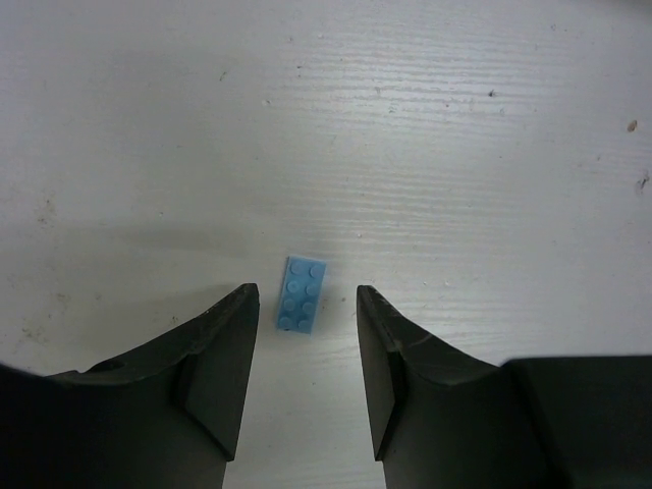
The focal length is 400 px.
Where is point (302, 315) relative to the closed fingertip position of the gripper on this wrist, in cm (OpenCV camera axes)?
(-0.5, 1.1, 2.0)

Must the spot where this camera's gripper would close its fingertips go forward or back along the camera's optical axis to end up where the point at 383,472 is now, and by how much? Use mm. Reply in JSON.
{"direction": "back", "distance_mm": 58}

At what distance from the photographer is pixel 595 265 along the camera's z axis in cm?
18.8

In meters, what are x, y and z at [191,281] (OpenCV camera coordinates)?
(-0.056, 0.013, 0.162)

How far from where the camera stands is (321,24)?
0.152 meters

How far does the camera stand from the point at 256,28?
0.149 meters

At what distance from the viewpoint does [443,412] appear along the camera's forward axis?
0.166 feet

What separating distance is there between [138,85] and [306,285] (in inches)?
3.95

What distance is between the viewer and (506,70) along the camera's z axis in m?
0.166

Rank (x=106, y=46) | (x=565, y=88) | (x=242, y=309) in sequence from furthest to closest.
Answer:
(x=565, y=88)
(x=106, y=46)
(x=242, y=309)

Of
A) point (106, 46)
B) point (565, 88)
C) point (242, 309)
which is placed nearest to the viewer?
point (242, 309)

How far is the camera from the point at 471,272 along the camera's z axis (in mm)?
180

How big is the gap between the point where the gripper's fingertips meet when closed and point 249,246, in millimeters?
35

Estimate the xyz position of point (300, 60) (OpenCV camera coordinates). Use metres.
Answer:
(-0.011, -0.073, 0.154)

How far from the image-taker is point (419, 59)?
0.160m

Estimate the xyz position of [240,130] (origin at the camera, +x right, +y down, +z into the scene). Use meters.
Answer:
(-0.034, -0.047, 0.155)

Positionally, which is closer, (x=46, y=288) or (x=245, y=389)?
(x=245, y=389)

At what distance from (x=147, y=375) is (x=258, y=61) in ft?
0.416

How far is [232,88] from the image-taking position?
5.97 inches

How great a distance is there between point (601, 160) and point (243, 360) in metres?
0.177

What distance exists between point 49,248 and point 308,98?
0.380 ft

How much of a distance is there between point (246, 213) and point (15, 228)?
86 millimetres

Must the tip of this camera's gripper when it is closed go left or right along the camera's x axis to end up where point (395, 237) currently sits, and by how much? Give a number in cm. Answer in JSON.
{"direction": "right", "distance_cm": 3.5}

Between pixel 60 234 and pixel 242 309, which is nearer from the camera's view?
pixel 242 309

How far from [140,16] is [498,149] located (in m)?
0.150

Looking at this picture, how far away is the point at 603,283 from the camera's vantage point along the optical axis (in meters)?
0.191

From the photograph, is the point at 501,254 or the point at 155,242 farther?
the point at 501,254
